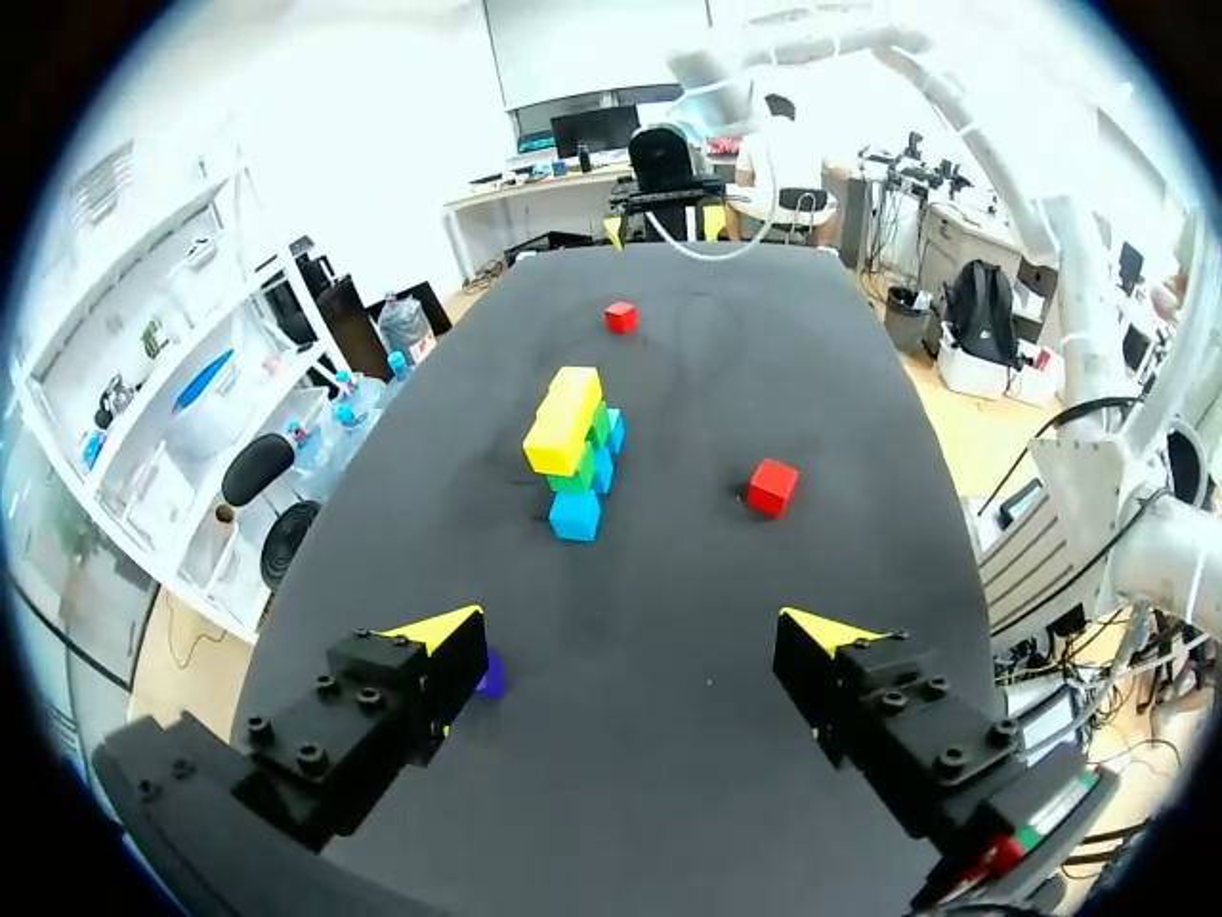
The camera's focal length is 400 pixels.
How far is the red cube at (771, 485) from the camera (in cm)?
32.2
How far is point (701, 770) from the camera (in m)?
0.196
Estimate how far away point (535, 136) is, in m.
2.433
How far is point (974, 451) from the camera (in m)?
1.196
